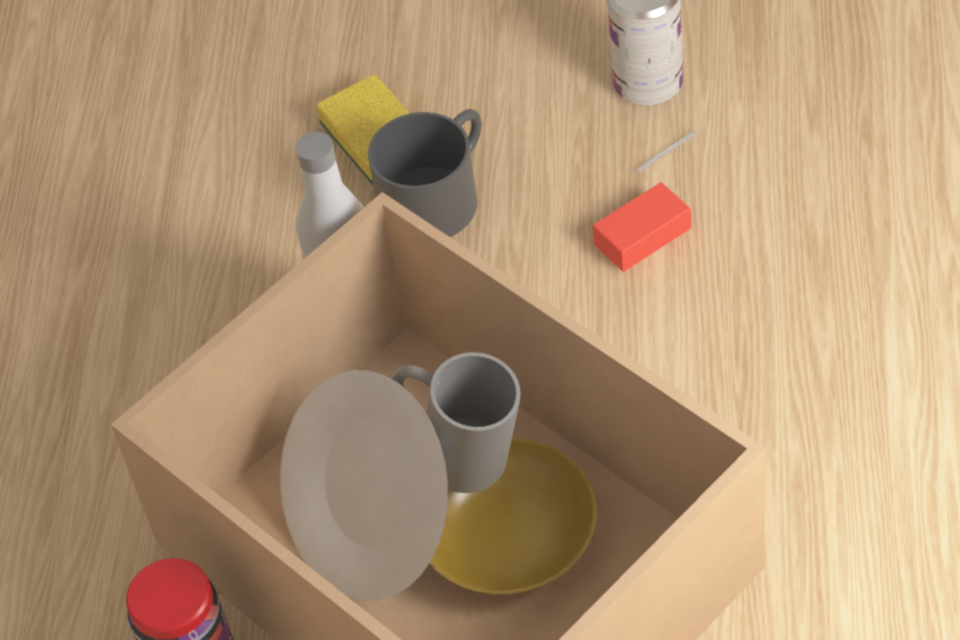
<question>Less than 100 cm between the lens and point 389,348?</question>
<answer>No</answer>
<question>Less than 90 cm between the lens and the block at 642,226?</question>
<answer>No</answer>
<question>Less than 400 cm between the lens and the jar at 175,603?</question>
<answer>Yes</answer>
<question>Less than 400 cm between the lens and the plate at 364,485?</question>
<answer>Yes</answer>
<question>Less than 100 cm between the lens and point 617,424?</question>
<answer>No</answer>
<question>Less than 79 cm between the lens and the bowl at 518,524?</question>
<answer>No</answer>
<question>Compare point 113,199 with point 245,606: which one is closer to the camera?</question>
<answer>Point 245,606</answer>
